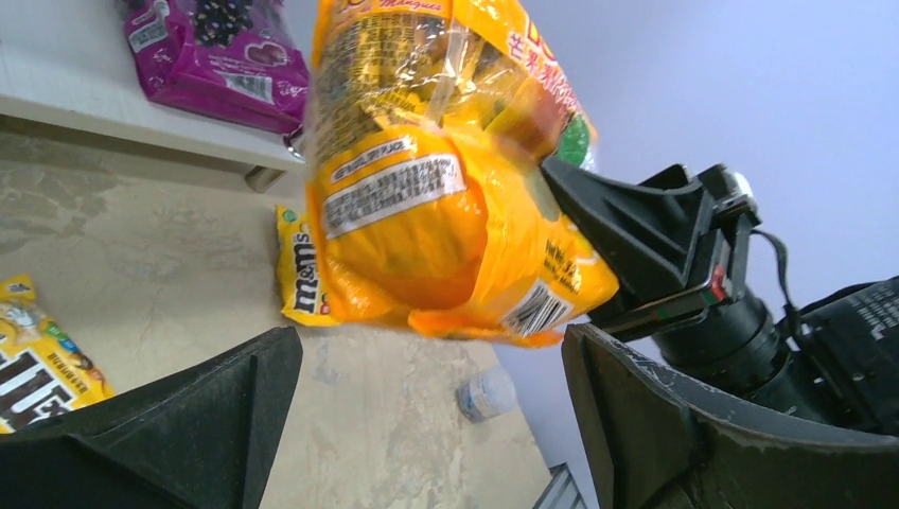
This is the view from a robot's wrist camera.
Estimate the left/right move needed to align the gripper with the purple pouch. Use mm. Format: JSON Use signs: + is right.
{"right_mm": -171}

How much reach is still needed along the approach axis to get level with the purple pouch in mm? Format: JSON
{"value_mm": 257}

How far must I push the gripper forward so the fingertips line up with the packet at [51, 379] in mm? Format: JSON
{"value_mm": 32}

